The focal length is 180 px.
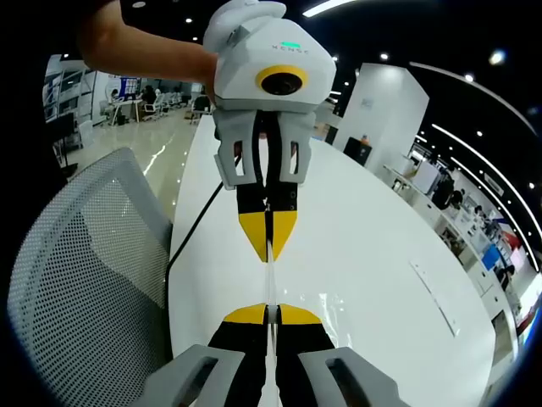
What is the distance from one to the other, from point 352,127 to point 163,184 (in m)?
2.93

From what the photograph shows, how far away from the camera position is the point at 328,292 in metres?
0.27

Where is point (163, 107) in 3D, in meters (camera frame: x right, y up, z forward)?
(-3.202, 3.222, 3.812)

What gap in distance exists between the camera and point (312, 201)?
507mm

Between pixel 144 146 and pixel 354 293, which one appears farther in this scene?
pixel 144 146

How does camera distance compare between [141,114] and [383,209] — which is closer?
[383,209]

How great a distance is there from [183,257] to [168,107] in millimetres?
5829

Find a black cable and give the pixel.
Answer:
(190, 234)

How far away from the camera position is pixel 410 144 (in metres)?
2.10

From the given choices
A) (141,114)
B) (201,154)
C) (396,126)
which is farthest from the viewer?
(141,114)

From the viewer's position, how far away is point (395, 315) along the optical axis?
249mm

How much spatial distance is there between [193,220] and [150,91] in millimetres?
5567

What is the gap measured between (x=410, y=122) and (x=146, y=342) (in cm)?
339.0

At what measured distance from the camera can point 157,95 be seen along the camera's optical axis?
340.3 centimetres

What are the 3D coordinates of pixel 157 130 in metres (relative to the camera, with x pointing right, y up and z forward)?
(-2.616, 1.986, 3.148)

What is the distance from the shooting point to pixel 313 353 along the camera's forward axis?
53 millimetres

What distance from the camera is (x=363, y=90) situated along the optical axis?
6.882 ft

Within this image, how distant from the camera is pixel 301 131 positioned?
13.0 cm
